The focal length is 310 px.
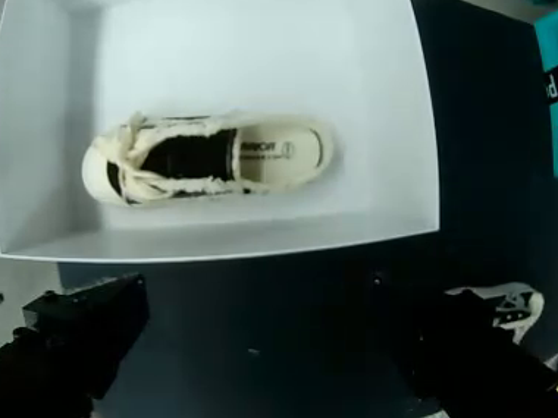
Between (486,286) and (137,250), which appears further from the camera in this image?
(486,286)

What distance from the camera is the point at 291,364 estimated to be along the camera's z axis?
374mm

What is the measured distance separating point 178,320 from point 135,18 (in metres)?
0.383

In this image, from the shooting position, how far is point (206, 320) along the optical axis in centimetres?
35.7

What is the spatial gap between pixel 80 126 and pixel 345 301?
393 mm

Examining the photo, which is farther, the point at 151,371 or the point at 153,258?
the point at 151,371

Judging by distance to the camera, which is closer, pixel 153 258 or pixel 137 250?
pixel 153 258

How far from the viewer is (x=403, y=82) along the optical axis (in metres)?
0.238

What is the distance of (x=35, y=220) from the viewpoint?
25.8cm

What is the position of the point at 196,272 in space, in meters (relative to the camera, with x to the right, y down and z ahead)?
(-0.095, 0.075, 0.348)

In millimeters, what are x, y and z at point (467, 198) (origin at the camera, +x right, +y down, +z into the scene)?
(257, -7, 367)

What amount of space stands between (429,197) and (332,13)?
0.831 feet

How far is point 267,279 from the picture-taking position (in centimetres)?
35.6

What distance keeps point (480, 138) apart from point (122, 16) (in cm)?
50.8

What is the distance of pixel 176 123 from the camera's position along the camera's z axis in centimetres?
25.3

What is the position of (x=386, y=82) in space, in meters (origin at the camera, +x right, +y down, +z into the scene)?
(0.106, -0.118, 0.269)

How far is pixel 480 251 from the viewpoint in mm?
379

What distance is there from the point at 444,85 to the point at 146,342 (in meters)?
0.516

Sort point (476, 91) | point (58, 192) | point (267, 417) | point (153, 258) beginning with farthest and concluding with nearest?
1. point (267, 417)
2. point (476, 91)
3. point (58, 192)
4. point (153, 258)

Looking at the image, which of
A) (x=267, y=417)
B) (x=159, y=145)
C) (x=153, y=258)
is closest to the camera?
(x=153, y=258)

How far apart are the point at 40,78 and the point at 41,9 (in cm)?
8.8

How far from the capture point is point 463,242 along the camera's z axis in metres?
0.374

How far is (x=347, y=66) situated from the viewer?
1.087 ft
